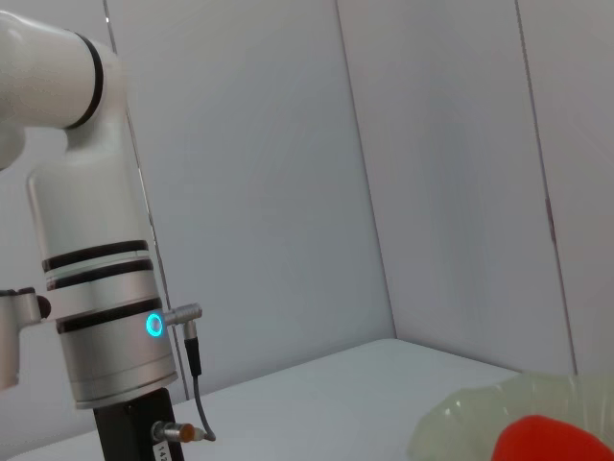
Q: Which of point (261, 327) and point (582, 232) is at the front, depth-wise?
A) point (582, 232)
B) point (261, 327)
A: A) point (582, 232)
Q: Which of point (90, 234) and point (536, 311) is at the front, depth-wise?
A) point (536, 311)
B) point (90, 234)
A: B) point (90, 234)
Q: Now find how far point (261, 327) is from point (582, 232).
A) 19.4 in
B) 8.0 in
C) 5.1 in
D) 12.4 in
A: A) 19.4 in
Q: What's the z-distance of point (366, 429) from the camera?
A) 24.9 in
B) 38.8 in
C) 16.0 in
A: A) 24.9 in
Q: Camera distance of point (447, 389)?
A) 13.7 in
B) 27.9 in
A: B) 27.9 in
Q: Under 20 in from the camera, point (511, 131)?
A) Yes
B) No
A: B) No
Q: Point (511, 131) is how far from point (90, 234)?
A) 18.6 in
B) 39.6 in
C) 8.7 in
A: A) 18.6 in
